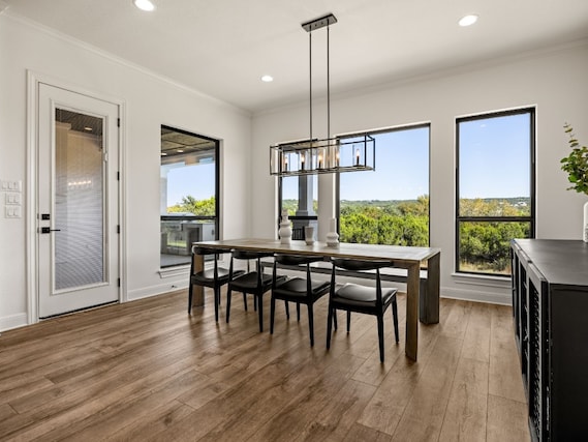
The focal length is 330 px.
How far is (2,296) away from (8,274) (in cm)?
20

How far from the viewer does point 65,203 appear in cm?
350

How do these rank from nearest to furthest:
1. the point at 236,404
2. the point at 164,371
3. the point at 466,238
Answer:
the point at 236,404 < the point at 164,371 < the point at 466,238

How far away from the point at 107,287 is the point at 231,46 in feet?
10.3

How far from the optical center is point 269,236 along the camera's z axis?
582cm

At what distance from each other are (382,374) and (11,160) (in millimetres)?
3748

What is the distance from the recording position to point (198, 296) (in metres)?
3.81

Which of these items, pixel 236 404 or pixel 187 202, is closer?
pixel 236 404

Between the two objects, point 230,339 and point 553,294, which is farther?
point 230,339

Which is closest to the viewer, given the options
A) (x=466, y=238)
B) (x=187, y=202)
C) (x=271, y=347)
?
(x=271, y=347)

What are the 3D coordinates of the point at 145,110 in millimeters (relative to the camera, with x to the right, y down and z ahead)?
(-1952, -1450, 4286)

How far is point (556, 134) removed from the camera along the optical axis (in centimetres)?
369

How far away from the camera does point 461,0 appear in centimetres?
287

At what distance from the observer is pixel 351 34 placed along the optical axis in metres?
3.42

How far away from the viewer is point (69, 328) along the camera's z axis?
10.2ft

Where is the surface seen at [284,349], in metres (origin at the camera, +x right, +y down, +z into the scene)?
(-0.08, 1.03, 2.65)

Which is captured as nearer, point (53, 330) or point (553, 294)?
point (553, 294)

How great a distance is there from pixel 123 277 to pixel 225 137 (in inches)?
109

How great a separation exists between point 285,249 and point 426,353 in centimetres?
144

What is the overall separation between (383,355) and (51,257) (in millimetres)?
3374

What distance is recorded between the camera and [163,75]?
14.4 feet

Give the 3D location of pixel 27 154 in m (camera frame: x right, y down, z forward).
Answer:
(-2.60, -0.65, 3.18)

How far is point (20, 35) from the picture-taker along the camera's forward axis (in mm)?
3133
